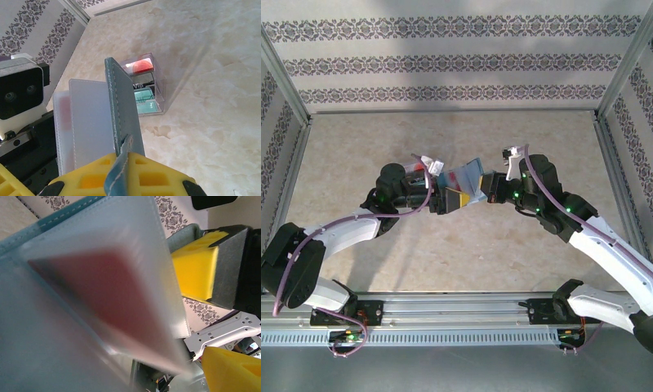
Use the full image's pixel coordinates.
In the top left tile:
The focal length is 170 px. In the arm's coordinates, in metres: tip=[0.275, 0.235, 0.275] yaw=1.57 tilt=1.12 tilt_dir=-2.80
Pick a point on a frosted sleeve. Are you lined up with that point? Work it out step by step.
Frosted sleeve: pixel (88, 122)
Spot straight below the gripper: (215, 189)
Gap right in the picture ≈ -0.032 m
Gap up in the picture ≈ 0.033 m
Picture right, in the arm's axes = (cos(yaw), sin(yaw)) = (cos(1.57), sin(1.57)) = (0.001, 1.000)
Picture up, in the arm's axes = (-sin(yaw), cos(yaw)) = (-1.000, 0.001)
Move = gap right × picture right + gap up × picture up = -0.032 × (0.001, 1.000) + 0.033 × (-1.000, 0.001) = (-0.033, -0.032) m
Target = tip + move = (0.275, 0.235) + (-0.033, -0.032) = (0.242, 0.203) m
Distance to move = √((-0.033)² + (-0.032)²) = 0.046 m
Lined up (within 0.02 m)? 0.046 ≥ 0.02, so no
